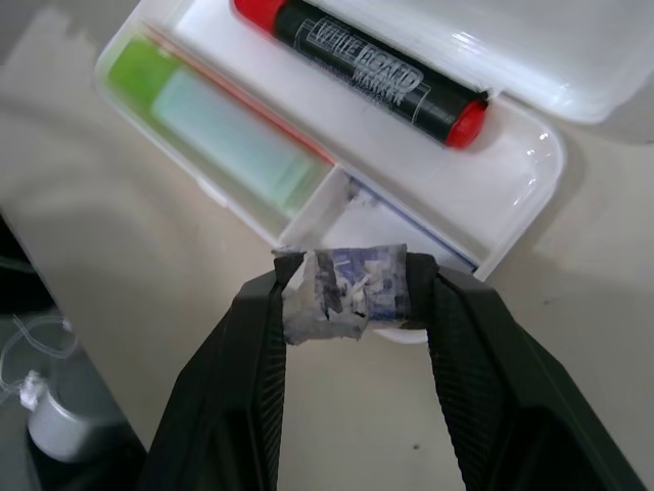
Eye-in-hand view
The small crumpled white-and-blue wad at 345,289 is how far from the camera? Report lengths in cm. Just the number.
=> 9.0
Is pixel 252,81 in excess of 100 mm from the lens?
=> yes
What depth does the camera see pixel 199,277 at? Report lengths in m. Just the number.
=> 0.204
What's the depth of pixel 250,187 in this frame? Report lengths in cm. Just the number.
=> 16.6
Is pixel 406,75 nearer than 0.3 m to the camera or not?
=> yes
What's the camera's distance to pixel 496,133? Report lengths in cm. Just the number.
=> 16.6
